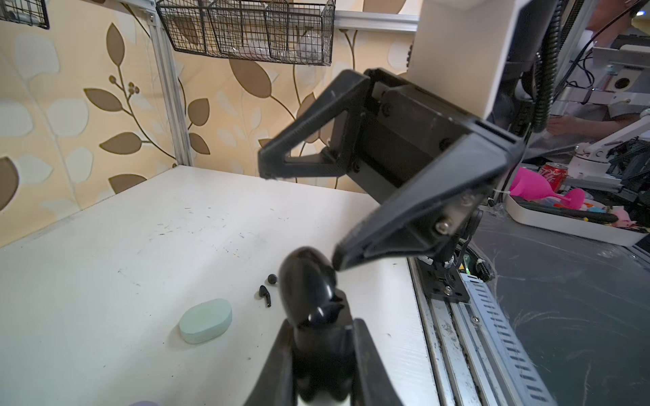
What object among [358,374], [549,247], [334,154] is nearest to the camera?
[358,374]

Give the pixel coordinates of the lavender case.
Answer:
(143,403)

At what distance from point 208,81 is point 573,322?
3.190ft

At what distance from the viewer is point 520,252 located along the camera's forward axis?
1.610 feet

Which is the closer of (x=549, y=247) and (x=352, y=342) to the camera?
(x=352, y=342)

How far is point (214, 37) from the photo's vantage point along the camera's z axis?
57.7 centimetres

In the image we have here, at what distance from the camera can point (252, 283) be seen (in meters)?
0.366

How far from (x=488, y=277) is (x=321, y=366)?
0.471 m

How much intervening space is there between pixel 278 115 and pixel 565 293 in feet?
2.495

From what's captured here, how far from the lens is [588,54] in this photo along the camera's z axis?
53.4 cm

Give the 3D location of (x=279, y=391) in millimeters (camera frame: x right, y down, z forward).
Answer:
(-12, 48, 61)

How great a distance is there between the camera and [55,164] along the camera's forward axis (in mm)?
467

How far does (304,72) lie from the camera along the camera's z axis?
64.2 cm

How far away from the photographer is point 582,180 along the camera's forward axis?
0.924 m

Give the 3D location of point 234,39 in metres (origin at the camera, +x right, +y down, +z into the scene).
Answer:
(-0.233, -0.393, 0.582)

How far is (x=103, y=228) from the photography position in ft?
1.474

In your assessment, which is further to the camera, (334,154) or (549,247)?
(549,247)

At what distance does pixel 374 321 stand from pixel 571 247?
542 millimetres
